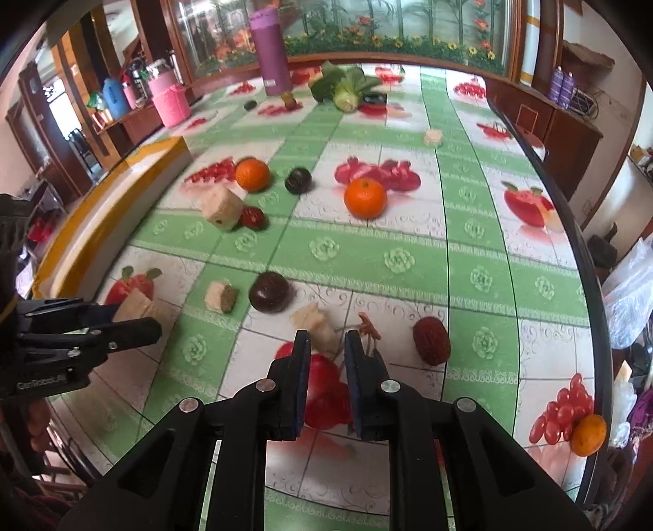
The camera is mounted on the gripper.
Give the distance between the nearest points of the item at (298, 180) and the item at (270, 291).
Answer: About 97 mm.
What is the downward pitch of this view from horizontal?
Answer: About 55°.
